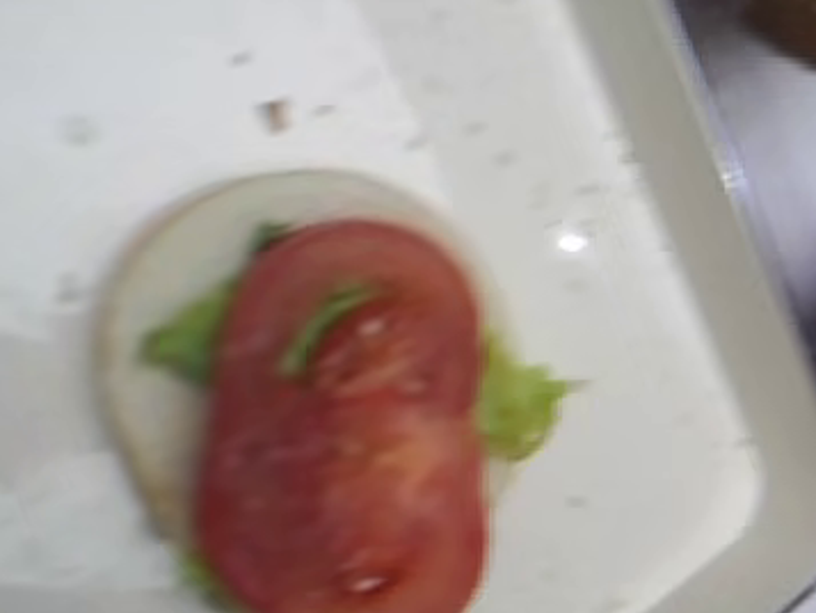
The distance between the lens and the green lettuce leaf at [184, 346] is 8.6 inches.
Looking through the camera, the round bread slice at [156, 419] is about 8.7 inches away.
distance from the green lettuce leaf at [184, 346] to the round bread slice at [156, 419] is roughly 0.6 inches
